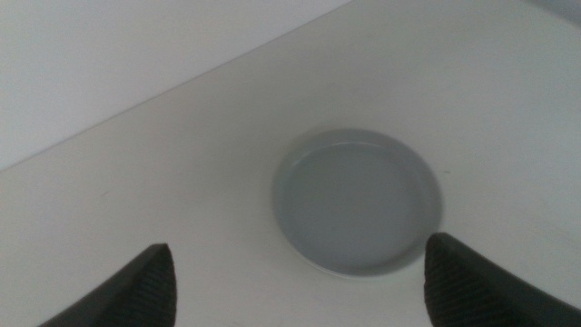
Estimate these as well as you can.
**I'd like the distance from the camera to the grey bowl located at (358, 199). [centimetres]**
50.0 cm

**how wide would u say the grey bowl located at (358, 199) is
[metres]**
0.198 m

